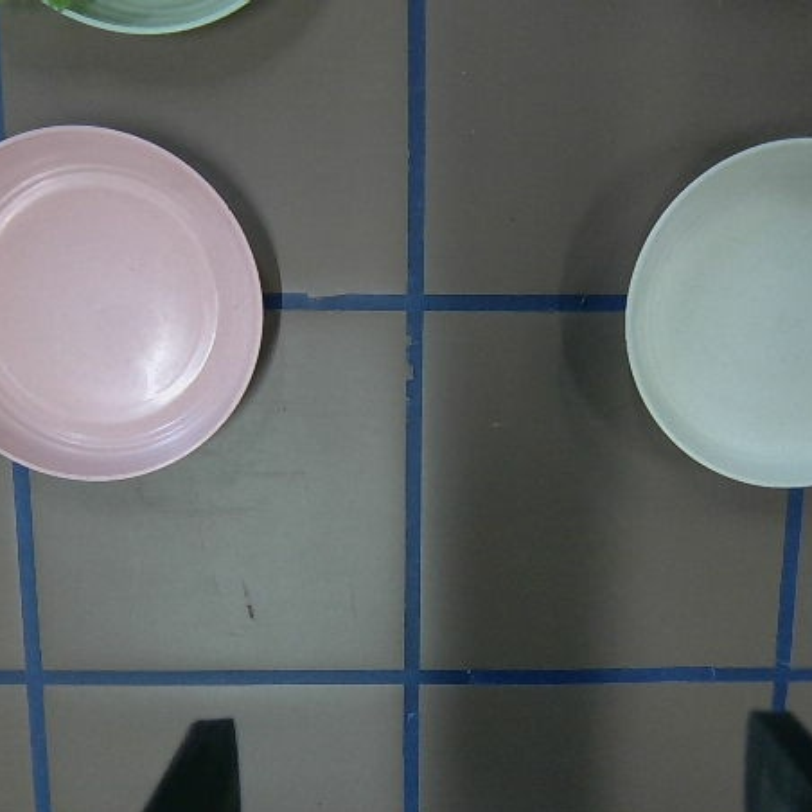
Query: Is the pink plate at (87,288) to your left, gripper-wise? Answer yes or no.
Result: yes
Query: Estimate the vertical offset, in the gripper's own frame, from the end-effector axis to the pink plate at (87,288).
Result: 11 cm up
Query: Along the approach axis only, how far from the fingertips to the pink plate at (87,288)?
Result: about 35 cm
